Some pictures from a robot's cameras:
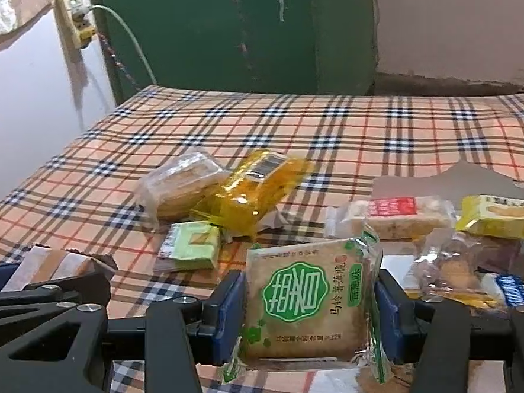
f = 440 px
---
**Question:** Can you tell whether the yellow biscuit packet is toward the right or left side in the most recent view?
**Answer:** Right

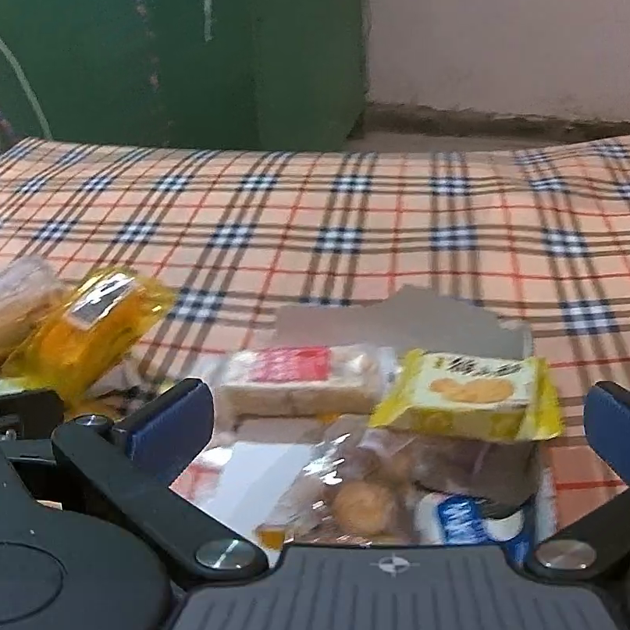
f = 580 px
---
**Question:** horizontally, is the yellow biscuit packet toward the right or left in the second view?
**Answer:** Right

